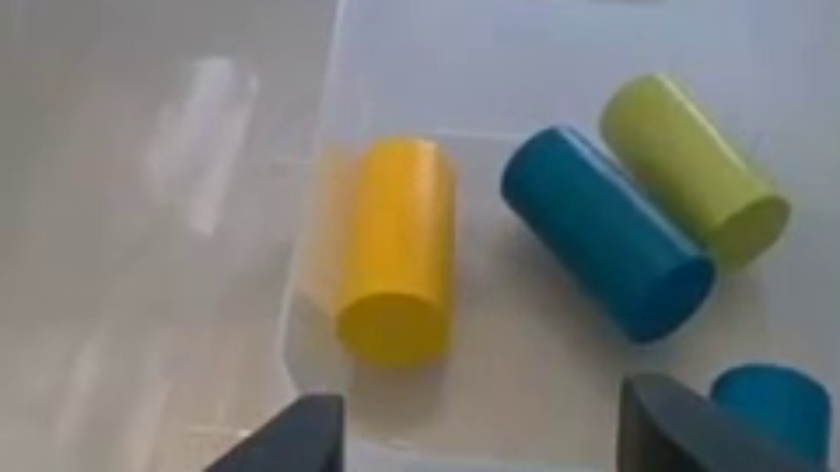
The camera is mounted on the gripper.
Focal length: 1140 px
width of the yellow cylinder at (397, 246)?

3.0 cm

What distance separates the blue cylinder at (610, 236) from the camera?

29.8 cm

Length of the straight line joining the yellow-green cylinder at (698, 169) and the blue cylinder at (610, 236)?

3.8 cm

